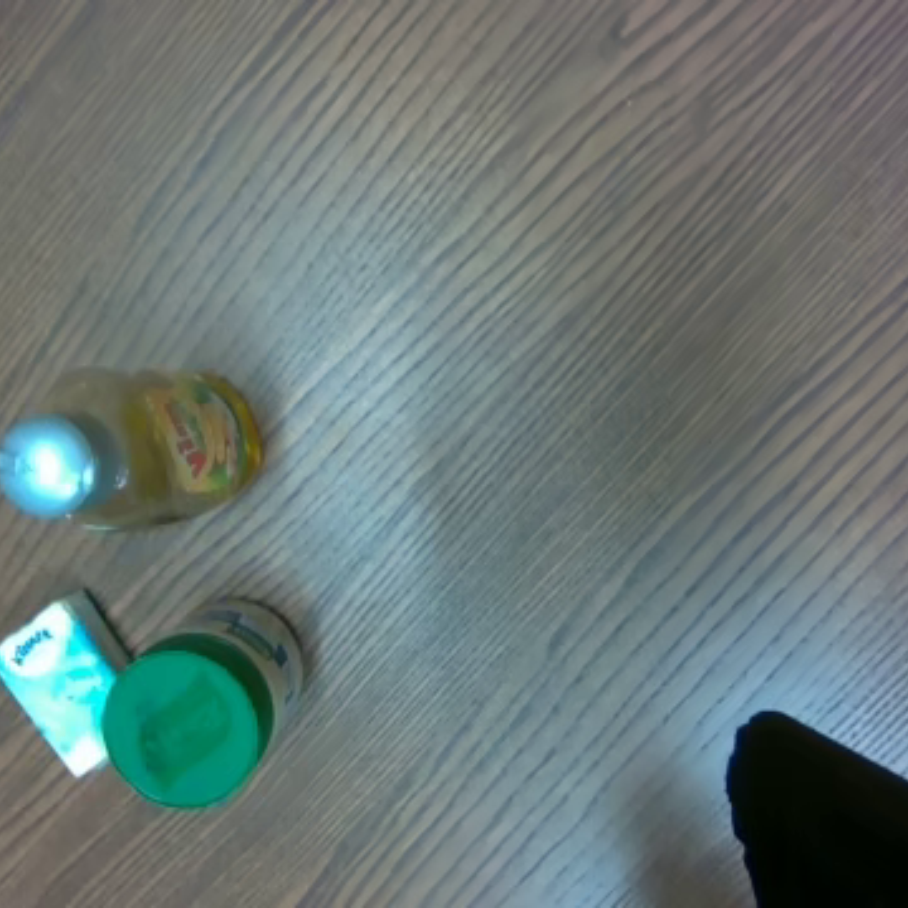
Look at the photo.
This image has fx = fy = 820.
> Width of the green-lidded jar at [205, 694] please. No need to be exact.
About 6 cm
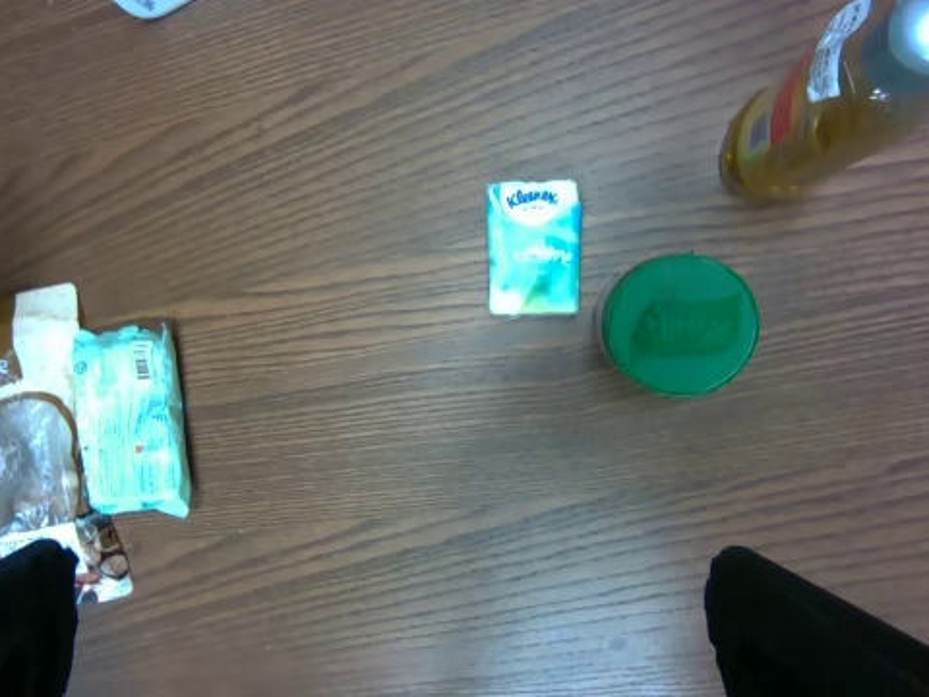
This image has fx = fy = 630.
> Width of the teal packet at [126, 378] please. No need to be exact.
About 7 cm
